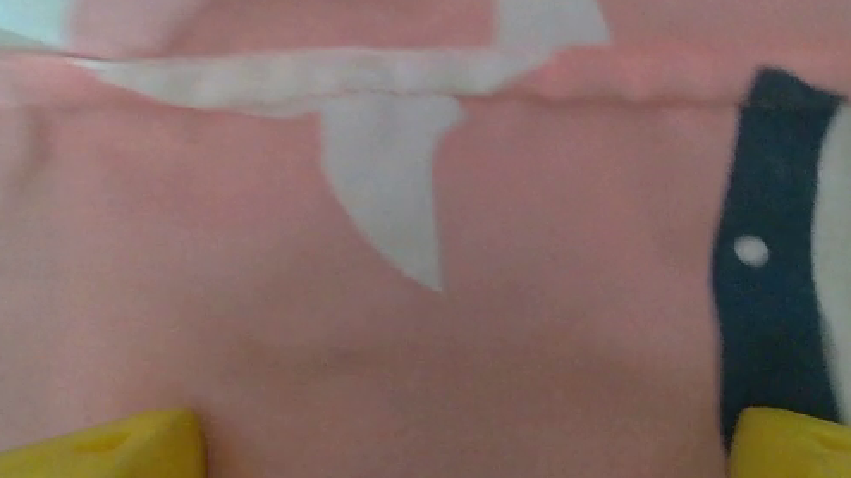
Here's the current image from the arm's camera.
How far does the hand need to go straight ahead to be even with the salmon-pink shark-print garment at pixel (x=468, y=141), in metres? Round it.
0.02 m

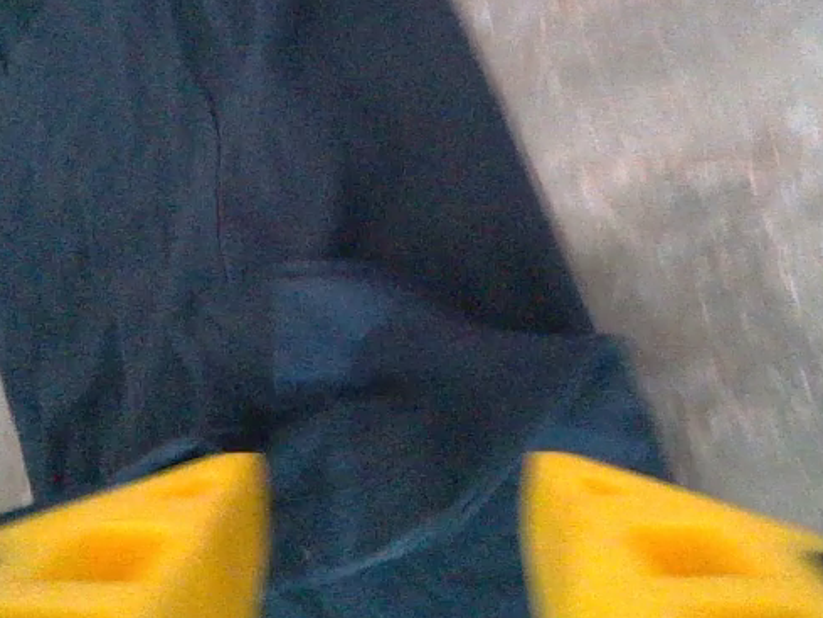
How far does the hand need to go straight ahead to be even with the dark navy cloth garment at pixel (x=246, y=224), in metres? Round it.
0.14 m

